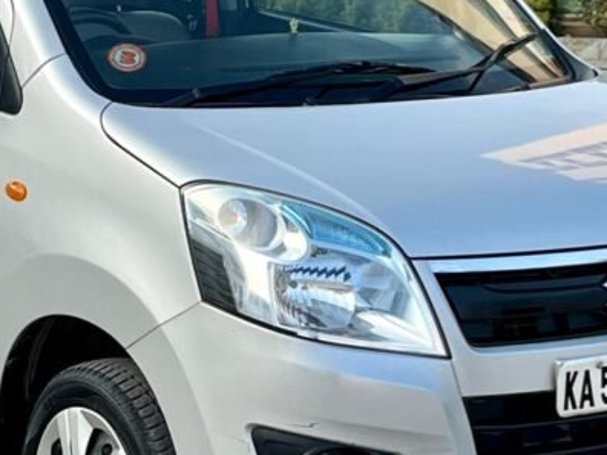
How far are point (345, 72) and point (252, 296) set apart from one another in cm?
94

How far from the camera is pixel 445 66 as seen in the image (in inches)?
189

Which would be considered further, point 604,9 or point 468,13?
point 604,9

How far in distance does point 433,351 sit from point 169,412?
55 centimetres

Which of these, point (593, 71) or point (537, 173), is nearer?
point (537, 173)

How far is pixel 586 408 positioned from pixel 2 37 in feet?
5.17

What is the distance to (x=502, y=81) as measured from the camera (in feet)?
15.6

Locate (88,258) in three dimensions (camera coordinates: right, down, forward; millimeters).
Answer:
(-444, 63, 4152)

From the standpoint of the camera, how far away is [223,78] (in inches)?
178

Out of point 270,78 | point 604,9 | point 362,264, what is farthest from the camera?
point 604,9

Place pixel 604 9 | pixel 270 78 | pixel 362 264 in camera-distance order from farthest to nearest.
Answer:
pixel 604 9
pixel 270 78
pixel 362 264

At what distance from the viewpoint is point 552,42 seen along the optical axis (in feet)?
17.0

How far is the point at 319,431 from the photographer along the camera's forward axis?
3.78 metres

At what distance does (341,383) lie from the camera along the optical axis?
3761 mm

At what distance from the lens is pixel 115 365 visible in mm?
4157

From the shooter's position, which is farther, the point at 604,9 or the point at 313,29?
the point at 604,9

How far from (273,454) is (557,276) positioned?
639 mm

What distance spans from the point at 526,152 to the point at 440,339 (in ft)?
1.97

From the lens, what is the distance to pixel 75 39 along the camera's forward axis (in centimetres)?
449

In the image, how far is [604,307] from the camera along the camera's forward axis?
154 inches

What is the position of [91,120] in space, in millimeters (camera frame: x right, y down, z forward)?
(-449, -227, 4255)

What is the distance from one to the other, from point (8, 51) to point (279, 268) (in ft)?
3.36

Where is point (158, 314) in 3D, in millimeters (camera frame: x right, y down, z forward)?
(-284, 172, 3958)
